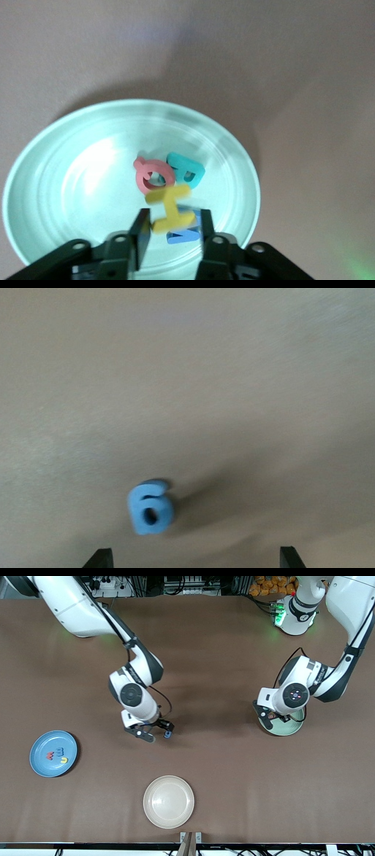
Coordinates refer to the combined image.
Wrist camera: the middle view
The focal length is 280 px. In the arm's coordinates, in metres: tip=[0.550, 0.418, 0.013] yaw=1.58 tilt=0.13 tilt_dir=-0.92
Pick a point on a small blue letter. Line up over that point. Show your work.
Small blue letter: at (151, 508)
Spot straight below the gripper: (201, 535)
Offset right in the picture ≈ -0.031 m
Offset up in the picture ≈ 0.019 m
Picture right, in the arm's axes = (cos(yaw), sin(yaw)) = (cos(1.58), sin(1.58)) = (-0.009, 1.000)
Picture up, in the arm's axes = (-sin(yaw), cos(yaw)) = (-1.000, -0.009)
Move = offset right * picture right + offset up * picture up = -0.031 * (-0.009, 1.000) + 0.019 * (-1.000, -0.009) = (-0.019, -0.031) m
New position = tip + move = (0.550, 0.418) + (-0.019, -0.031) = (0.531, 0.387) m
Distance to move = sqrt((-0.019)^2 + (-0.031)^2) = 0.036 m
Lined up to begin with (within 0.02 m)? 0.036 >= 0.02, so no
